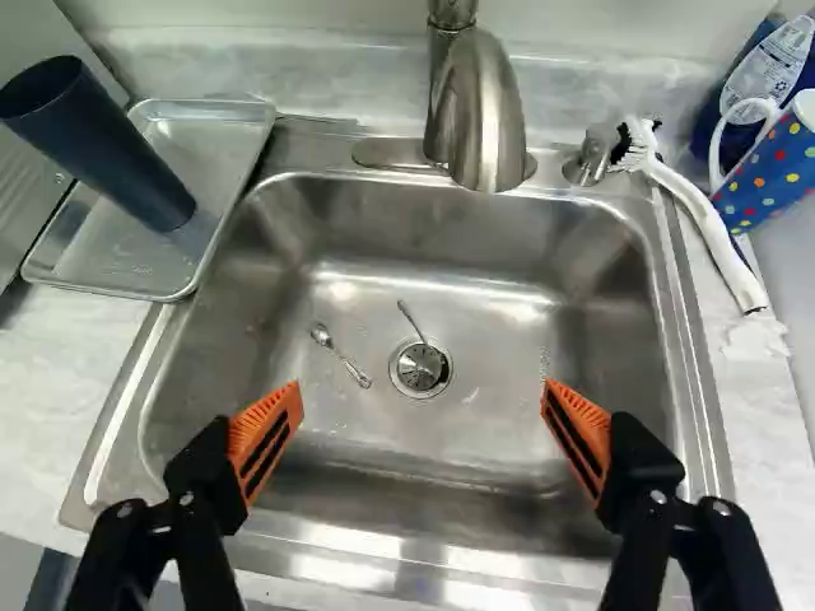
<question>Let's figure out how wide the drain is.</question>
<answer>0.112 metres.</answer>
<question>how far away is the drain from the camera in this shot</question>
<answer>0.548 metres.</answer>
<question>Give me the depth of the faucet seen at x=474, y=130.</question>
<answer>0.187 metres.</answer>
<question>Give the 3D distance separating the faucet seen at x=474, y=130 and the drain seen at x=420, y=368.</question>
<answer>0.418 metres.</answer>
